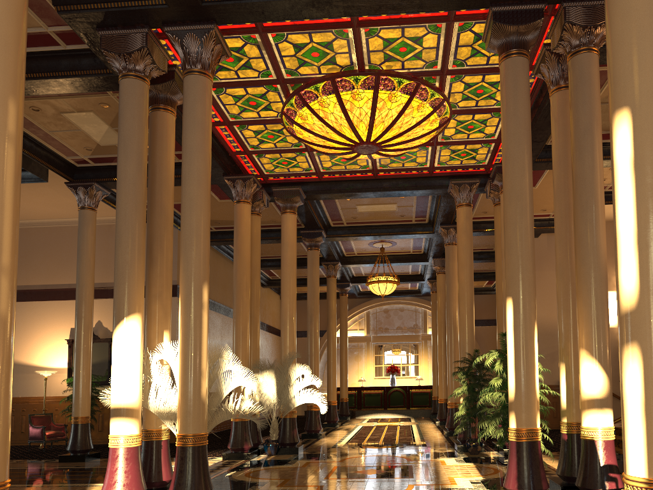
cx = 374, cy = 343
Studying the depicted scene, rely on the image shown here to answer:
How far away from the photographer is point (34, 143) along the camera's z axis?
412 inches

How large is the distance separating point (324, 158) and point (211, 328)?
845 centimetres

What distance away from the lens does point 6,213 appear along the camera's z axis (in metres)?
3.36

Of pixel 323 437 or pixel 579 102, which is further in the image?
pixel 323 437

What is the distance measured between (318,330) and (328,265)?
4.75 metres

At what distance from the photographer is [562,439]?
7198 millimetres

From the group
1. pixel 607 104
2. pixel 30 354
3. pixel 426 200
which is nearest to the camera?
pixel 607 104

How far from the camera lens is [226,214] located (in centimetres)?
1522

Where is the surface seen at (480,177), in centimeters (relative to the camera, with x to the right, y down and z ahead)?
(246, -378, 1261)

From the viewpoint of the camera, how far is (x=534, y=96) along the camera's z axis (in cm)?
913

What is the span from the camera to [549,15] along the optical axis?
7.11 m

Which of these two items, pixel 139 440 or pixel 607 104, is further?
pixel 607 104

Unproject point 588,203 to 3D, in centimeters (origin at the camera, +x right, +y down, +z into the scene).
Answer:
(252, -163, 645)

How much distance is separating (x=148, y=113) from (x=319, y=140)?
2.95 m

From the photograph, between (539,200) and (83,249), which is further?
(539,200)

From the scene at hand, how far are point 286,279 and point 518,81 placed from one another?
275 inches

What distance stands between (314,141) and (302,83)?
1.24m

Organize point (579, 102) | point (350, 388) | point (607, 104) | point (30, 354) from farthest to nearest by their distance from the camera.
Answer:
point (350, 388), point (30, 354), point (607, 104), point (579, 102)

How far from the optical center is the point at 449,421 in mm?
15288

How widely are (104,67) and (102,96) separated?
1238 mm

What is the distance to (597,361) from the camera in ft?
20.7

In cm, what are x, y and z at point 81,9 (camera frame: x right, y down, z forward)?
(-345, -393, 652)

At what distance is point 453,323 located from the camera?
1545cm
